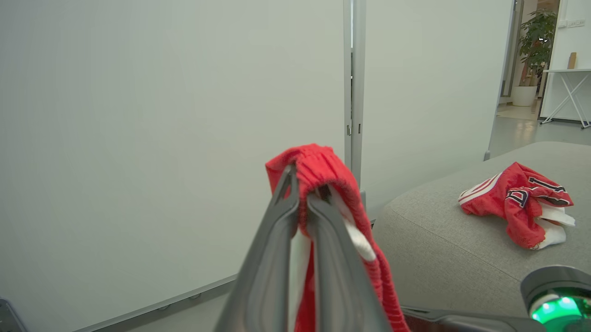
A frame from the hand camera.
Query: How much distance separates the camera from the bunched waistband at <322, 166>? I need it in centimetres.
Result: 8.7 centimetres
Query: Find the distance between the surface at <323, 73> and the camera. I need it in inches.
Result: 26.6 inches
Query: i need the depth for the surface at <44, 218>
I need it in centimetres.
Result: 45.5 centimetres
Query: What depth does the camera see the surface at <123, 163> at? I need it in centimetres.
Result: 50.0 centimetres
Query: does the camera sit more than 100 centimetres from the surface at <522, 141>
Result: yes
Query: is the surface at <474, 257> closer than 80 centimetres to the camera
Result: yes
